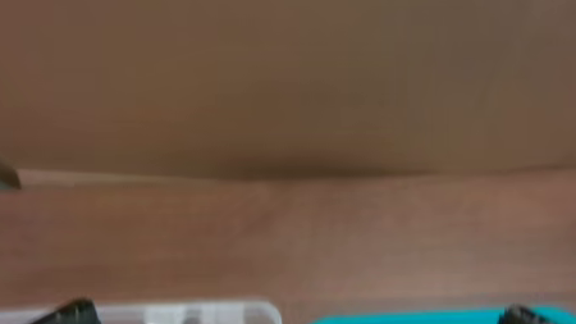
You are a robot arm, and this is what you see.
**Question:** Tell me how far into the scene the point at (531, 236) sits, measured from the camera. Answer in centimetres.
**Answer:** Its depth is about 47.9 centimetres.

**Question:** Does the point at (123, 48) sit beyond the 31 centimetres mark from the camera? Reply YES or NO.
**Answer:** YES

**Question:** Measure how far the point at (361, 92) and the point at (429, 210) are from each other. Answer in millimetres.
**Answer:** Just about 185 millimetres.

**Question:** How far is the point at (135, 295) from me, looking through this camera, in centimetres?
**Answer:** 48.6 centimetres from the camera.

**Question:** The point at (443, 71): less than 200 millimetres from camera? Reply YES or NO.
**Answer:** NO

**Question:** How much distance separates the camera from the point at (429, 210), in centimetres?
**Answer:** Approximately 51.6 centimetres.

